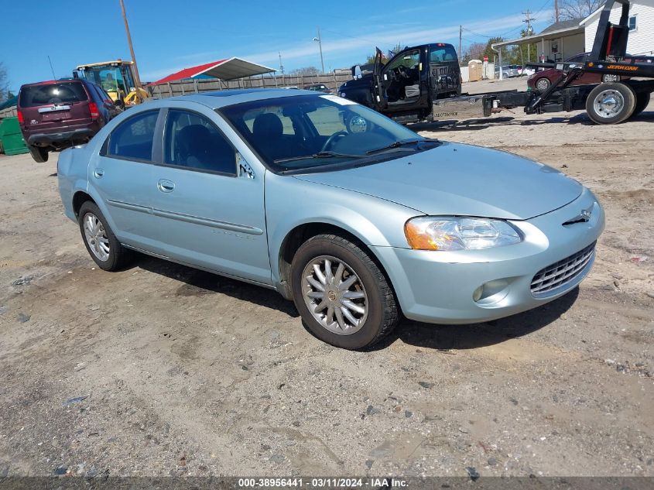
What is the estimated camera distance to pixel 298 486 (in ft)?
7.80

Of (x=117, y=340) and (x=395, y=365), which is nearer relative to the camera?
(x=395, y=365)

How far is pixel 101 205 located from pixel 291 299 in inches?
91.6

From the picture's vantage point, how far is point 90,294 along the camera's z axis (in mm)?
4957

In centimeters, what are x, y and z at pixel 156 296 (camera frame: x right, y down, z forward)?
(-146, 44, 473)

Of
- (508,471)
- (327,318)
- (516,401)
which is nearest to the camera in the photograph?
(508,471)

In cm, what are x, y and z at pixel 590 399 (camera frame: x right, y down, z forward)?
(130, 76, 271)

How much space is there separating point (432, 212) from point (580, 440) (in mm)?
1297

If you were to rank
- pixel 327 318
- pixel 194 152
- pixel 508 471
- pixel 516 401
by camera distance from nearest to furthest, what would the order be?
1. pixel 508 471
2. pixel 516 401
3. pixel 327 318
4. pixel 194 152

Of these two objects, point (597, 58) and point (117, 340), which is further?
point (597, 58)

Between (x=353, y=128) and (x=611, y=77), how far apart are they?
10.8 metres

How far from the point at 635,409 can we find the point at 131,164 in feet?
13.0

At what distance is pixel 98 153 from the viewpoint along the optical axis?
5.06m

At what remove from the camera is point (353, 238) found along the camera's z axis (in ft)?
10.6

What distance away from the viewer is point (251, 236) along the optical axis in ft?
12.1

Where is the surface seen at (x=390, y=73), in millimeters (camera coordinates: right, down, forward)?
(1726, -4651, 14977)

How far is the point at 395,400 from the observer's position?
2.89 metres

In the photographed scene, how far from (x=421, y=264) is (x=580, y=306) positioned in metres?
1.46

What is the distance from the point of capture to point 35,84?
1305 centimetres

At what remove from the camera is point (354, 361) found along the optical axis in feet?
10.9

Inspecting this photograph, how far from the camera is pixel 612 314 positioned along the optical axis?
3541 millimetres

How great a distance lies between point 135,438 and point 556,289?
2.44m
